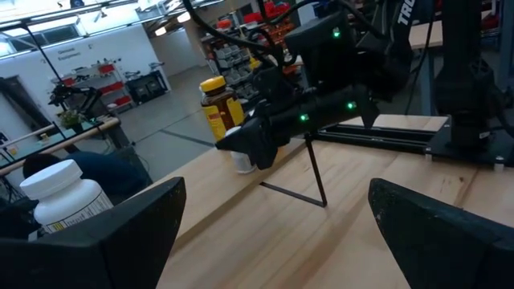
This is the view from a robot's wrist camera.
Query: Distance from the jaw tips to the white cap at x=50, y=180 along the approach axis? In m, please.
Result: About 0.14 m, forward only.
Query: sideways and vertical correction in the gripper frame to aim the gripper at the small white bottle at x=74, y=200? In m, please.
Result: The gripper should go 0.20 m to the left and 0.09 m down.
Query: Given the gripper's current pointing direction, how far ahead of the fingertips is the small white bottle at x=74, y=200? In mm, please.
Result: Around 137 mm forward.
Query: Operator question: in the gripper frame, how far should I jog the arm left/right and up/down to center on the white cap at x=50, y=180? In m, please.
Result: To line the gripper up with the white cap at x=50, y=180 in its own frame, it should move 0.22 m to the left and 0.06 m down.
